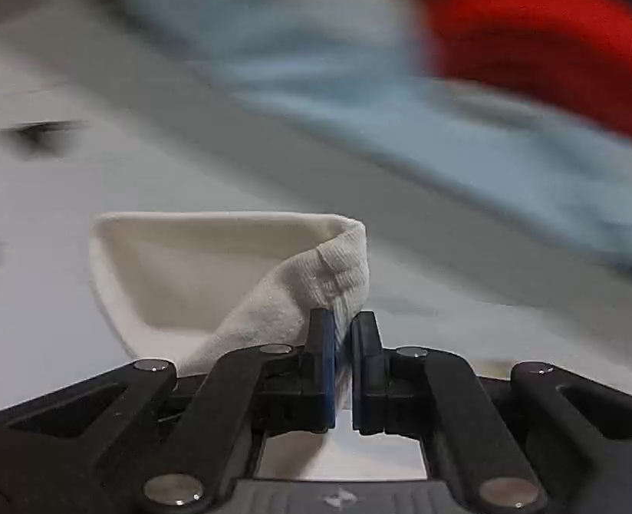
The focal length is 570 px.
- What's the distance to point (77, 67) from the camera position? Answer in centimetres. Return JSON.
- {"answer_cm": 57.5}
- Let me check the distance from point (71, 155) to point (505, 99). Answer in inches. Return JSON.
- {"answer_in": 19.9}
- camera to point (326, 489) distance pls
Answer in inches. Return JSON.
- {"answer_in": 2.6}
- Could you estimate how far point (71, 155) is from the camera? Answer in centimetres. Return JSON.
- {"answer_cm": 45.6}
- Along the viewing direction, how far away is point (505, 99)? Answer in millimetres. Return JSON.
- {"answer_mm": 664}
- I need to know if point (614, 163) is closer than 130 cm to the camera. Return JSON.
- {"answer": true}
